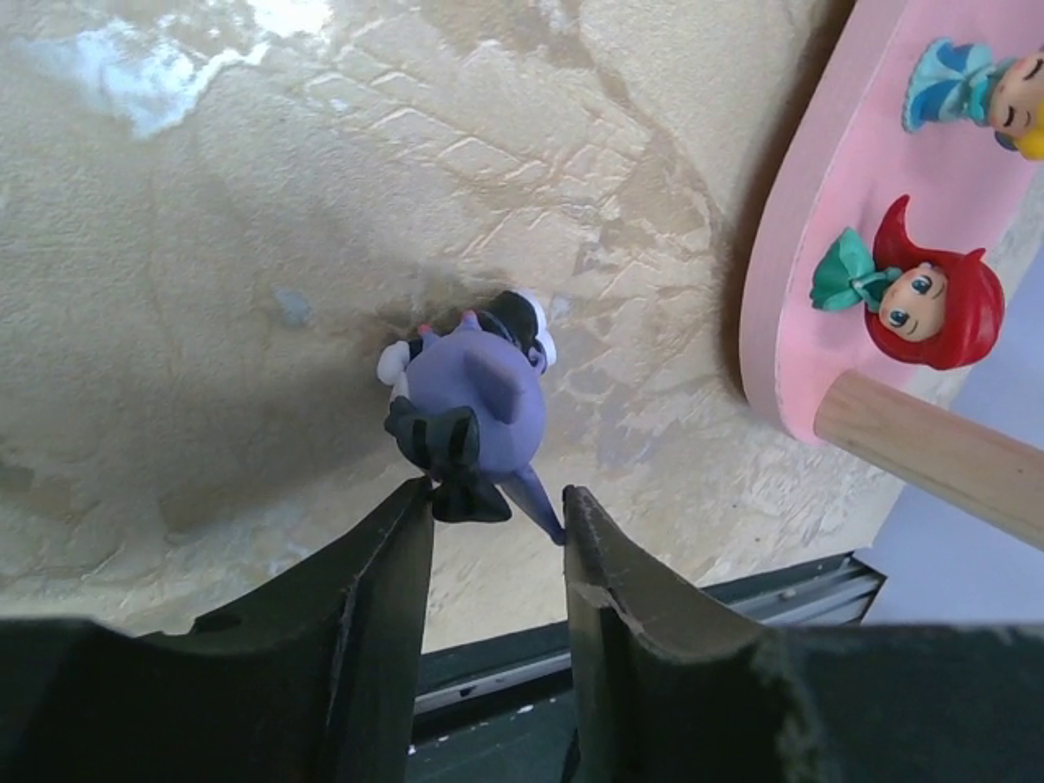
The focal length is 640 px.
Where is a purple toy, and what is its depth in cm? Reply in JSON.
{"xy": [465, 420], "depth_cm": 12.7}
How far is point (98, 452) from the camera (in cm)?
12.0
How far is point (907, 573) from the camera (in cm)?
55.5
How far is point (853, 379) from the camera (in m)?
0.25
